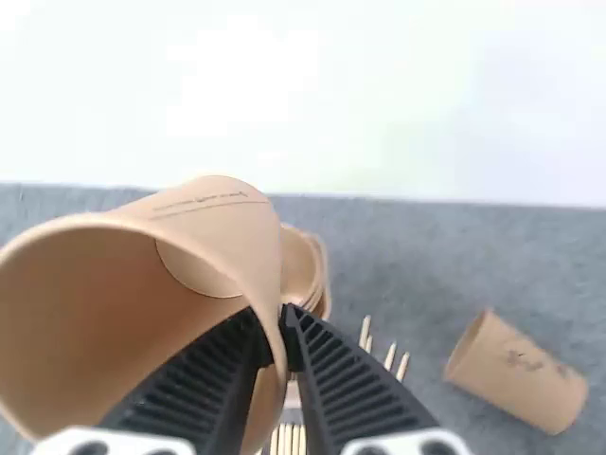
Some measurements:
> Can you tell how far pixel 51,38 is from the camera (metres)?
0.448 m
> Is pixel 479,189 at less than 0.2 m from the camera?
No
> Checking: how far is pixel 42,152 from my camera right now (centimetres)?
59.2 cm
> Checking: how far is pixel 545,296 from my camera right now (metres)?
0.431 m
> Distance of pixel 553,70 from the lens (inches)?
17.7 in
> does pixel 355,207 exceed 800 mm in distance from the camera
No
